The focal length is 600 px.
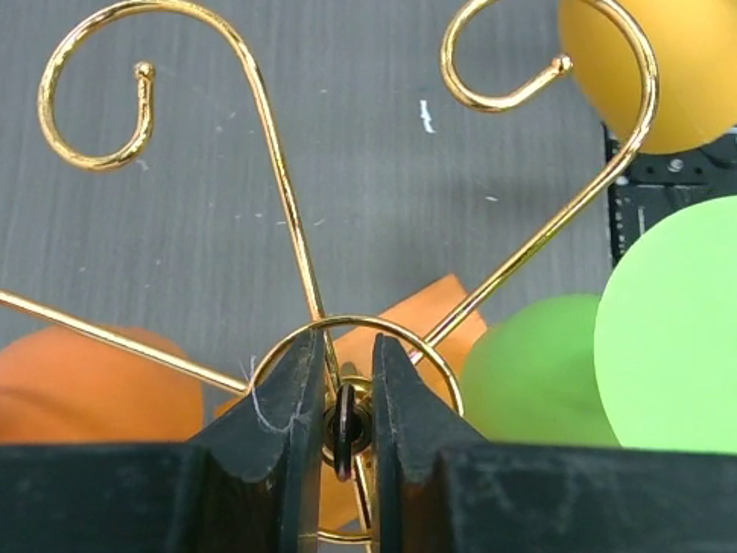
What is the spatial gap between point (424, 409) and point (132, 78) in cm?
51.7

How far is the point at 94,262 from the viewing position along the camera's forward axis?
0.48m

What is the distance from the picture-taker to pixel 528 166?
0.51 m

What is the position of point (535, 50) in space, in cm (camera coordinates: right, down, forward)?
(14.8, -20.0, 52.9)

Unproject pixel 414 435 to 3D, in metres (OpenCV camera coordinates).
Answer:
(0.006, 0.023, 0.084)

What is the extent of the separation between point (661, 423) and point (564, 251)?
0.38 metres

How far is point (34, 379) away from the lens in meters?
0.20

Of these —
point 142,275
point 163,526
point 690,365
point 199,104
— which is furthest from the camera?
point 199,104

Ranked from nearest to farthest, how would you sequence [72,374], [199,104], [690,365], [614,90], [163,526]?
[163,526] → [690,365] → [72,374] → [614,90] → [199,104]

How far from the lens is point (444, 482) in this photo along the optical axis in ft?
0.14

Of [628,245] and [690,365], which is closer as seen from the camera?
[690,365]

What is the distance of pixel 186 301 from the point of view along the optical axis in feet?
1.57

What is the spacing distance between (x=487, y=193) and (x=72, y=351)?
0.37 meters

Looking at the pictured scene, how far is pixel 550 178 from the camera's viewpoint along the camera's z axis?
0.50 meters

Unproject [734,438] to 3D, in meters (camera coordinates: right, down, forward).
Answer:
(0.077, 0.034, 0.127)

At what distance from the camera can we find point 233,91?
51.9 cm

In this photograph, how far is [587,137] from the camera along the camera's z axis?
51.2 cm

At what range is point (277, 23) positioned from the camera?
20.99 inches

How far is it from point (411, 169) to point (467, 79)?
0.321 ft

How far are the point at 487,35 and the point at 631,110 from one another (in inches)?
11.16

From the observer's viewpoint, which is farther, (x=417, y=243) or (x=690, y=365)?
(x=417, y=243)

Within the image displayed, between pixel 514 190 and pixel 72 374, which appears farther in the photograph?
pixel 514 190

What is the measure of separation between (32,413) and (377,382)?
0.462ft
